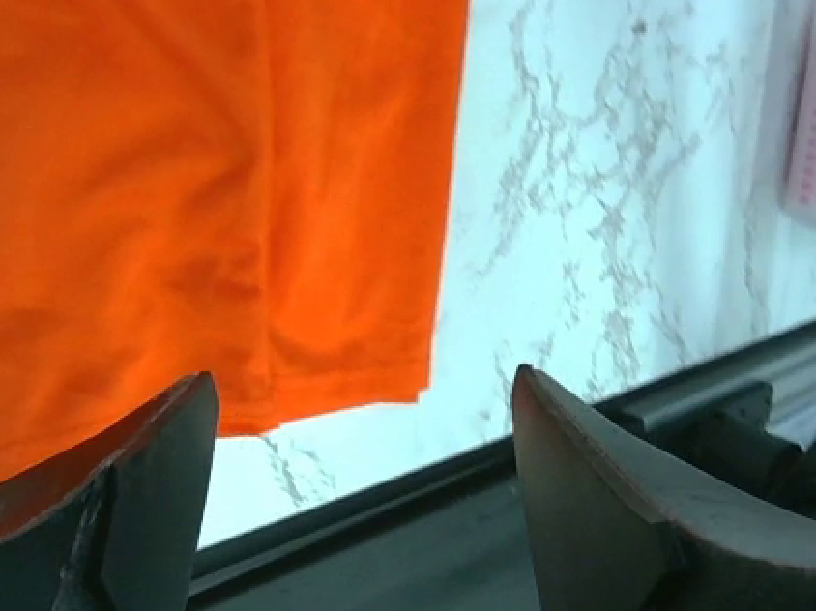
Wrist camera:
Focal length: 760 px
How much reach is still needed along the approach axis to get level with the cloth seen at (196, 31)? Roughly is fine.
That'd be 16 centimetres.

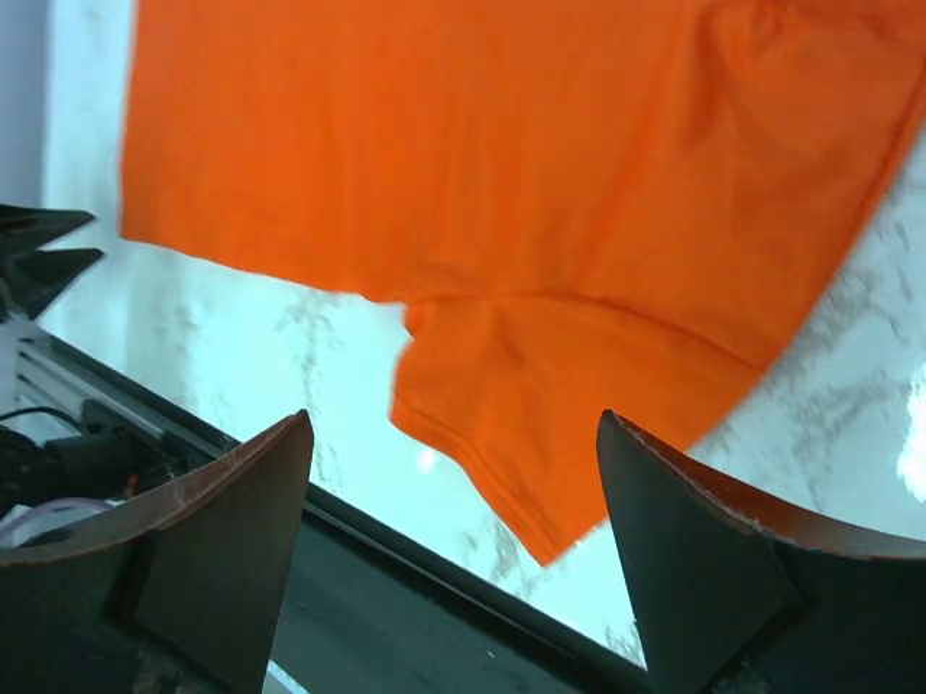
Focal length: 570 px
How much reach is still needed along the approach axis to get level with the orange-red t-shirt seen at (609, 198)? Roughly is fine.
That'd be 13 centimetres.

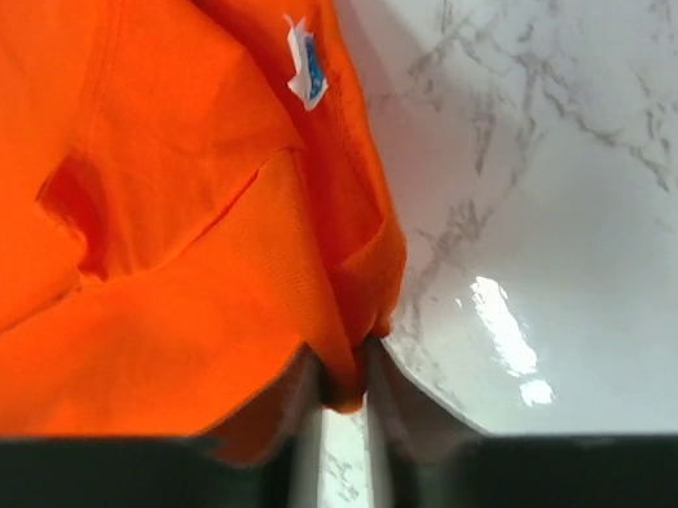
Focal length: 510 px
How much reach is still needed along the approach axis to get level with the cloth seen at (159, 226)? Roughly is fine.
That'd be 8 centimetres.

